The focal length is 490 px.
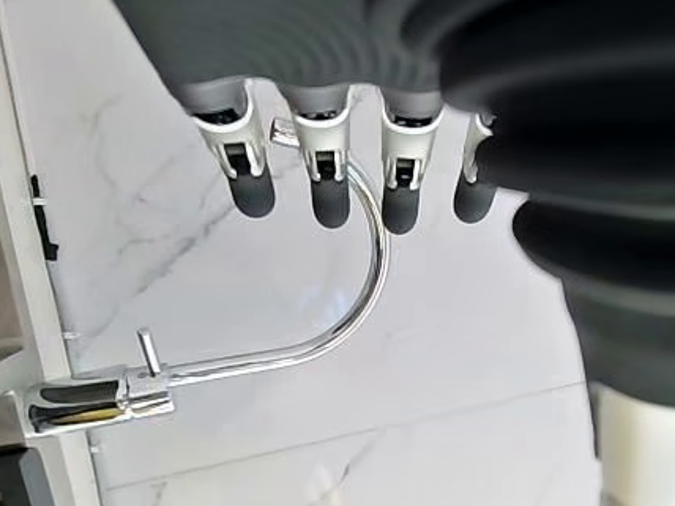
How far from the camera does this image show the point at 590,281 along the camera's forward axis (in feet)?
0.18

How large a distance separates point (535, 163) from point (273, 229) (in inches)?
19.98

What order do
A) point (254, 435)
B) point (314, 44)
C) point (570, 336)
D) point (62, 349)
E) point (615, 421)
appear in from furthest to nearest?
point (570, 336) → point (254, 435) → point (62, 349) → point (314, 44) → point (615, 421)

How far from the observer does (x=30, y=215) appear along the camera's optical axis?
0.49 metres

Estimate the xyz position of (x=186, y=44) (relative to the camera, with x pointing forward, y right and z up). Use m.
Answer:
(0.089, -0.024, 0.033)

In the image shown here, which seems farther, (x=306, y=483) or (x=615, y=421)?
(x=306, y=483)

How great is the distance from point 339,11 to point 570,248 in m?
0.04

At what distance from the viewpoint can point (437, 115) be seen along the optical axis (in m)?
0.13

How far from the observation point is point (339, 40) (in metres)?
0.08

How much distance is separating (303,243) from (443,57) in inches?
19.57

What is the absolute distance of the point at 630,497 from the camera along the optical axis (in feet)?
0.21

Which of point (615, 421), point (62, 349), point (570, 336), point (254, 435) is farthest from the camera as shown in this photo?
point (570, 336)

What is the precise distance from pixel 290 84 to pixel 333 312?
0.49 meters

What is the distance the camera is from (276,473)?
56.0cm

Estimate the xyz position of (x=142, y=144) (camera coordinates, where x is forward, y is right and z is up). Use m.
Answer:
(0.530, -0.186, 0.102)

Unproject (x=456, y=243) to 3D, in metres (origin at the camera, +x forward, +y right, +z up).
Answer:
(0.609, 0.149, 0.013)

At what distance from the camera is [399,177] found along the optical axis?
0.15 meters

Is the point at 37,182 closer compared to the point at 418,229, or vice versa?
the point at 37,182

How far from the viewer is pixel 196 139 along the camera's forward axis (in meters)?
0.54

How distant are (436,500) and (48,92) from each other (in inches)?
24.33

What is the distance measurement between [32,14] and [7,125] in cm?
10.6

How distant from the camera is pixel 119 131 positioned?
525 millimetres
